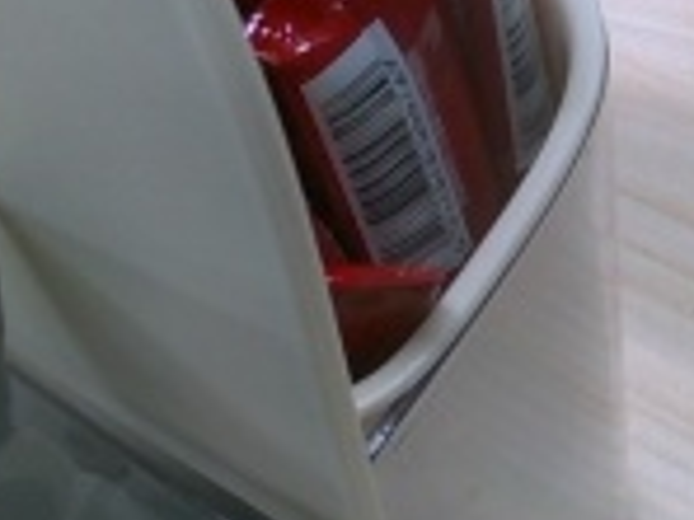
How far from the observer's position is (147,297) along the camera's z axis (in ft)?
0.287

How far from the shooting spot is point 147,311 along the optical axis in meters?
0.090

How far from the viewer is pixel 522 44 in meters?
0.117

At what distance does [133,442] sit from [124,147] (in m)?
0.052

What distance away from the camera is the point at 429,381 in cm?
9.6

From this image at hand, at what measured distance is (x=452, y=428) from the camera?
105 millimetres

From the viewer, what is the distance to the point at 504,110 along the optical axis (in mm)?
121

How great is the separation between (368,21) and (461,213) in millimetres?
28

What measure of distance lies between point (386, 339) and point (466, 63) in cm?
3.6

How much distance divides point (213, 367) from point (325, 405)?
0.52 inches

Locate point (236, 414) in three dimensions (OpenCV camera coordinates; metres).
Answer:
(-0.009, 0.013, 0.091)

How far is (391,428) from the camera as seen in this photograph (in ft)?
0.307

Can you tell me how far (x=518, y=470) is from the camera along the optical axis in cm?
12.8

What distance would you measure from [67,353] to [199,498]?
23 mm

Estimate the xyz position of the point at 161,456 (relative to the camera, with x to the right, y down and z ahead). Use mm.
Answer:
(-20, 21, 113)

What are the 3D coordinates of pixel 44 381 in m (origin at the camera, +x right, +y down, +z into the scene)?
(-0.034, 0.014, 0.120)

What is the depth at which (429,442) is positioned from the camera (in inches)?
3.98
